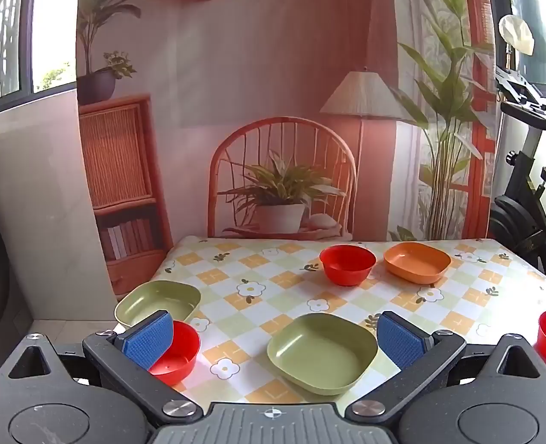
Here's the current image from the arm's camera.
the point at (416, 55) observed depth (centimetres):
76.5
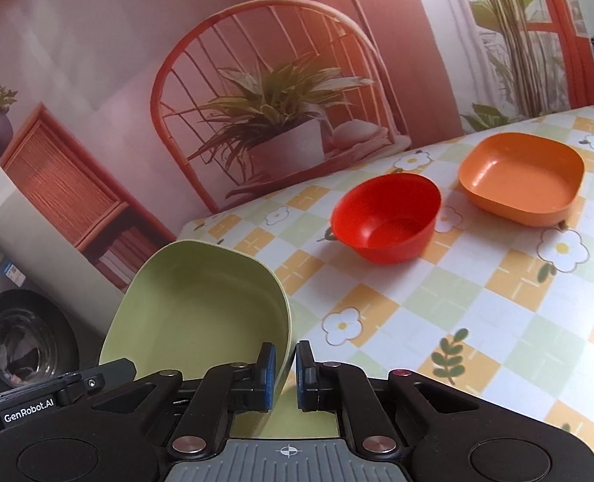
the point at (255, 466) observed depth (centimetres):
4.7
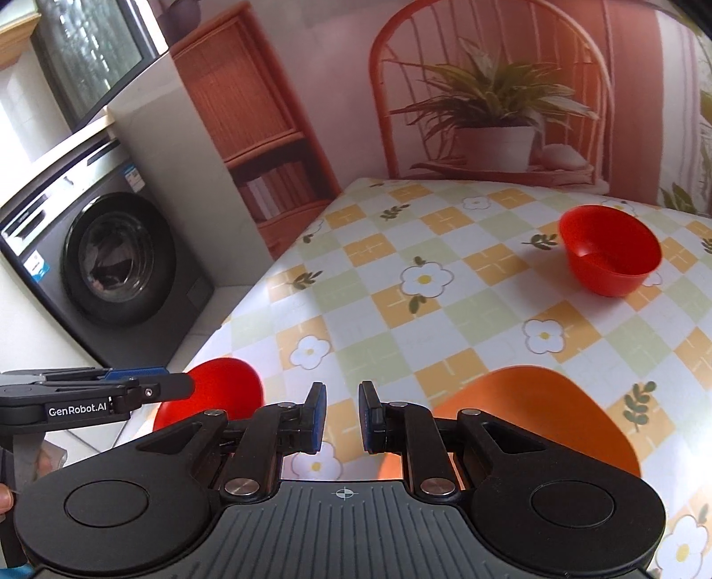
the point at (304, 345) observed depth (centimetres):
34.1
